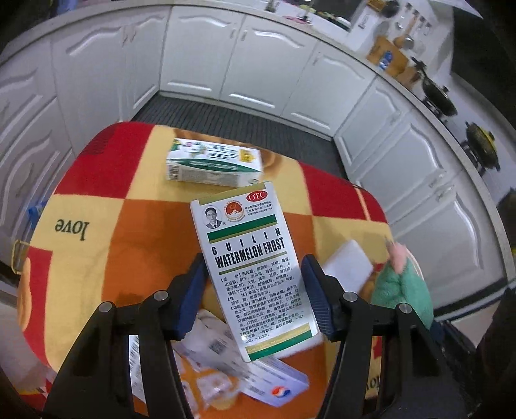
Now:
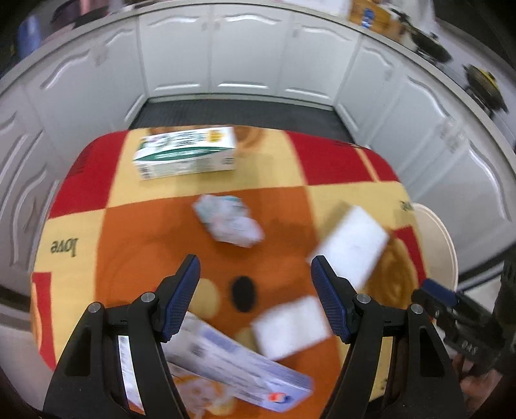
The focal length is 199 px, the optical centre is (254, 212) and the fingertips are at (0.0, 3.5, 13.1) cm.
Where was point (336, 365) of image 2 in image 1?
[328, 367]
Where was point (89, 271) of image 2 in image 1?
[98, 259]
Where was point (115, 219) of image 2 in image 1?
[133, 212]
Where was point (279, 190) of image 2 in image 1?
[290, 215]
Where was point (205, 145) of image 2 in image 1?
[237, 163]
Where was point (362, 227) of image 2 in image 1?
[353, 257]
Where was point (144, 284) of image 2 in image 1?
[157, 280]
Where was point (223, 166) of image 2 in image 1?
[247, 184]
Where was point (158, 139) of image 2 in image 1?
[192, 145]
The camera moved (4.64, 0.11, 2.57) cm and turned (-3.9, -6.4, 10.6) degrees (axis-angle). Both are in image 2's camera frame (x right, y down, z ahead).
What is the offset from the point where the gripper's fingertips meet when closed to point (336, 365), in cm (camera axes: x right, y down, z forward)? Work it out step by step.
In image 1: (328, 367)
Lens distortion: too large to triangulate
Depth by eye ≈ 13.8 cm
Right of the camera ≈ 8.1 cm
Down from the camera ≈ 15.1 cm
From the fingertips = (right, down, depth) - fingertips = (8.1, 15.1, 13.8) - (0.0, 3.5, 13.1) = (8.1, 11.6, 0.7) cm
Is that point where the fingertips would close? no
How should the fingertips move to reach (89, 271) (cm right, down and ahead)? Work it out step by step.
In image 1: (98, 259)
Lens distortion: too large to triangulate
Depth by eye ≈ 15.4 cm
Right of the camera ≈ -18.1 cm
Down from the camera ≈ 6.5 cm
From the fingertips = (right, down, depth) - fingertips = (-18.1, 6.5, 15.4) - (0.0, 3.5, 13.1) = (-18.1, 3.0, 2.3) cm
Is that point where the fingertips would close? no
